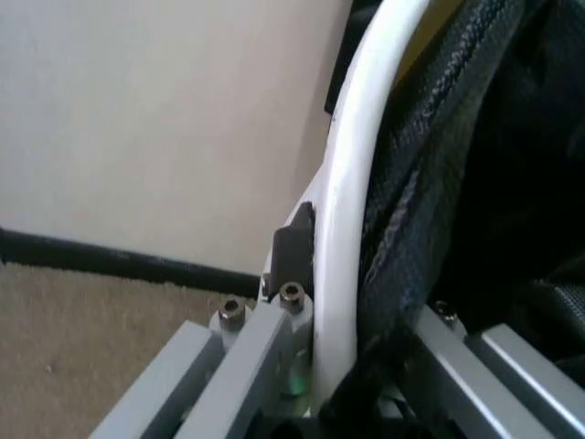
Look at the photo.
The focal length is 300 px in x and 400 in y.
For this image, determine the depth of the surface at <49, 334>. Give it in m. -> About 0.466 meters.
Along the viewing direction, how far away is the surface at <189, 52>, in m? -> About 0.368 meters.
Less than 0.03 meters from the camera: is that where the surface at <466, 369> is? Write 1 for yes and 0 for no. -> 0
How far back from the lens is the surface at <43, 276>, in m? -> About 0.510 meters.
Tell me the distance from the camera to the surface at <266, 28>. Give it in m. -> About 0.360 meters.
